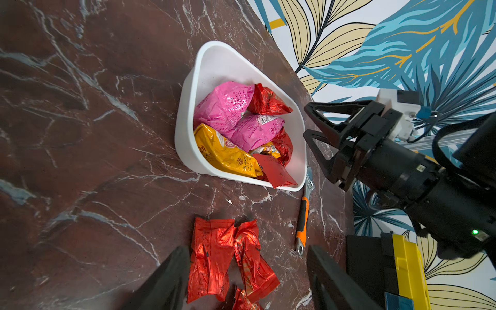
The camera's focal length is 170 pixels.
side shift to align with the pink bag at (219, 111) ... Left: 1.3 inches
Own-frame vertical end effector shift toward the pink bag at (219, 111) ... Up
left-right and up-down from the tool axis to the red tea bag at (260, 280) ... Right: 0.8 inches; down: 7.0 inches
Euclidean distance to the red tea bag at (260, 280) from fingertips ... 7.8 inches
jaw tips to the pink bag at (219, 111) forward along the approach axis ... 5.9 inches
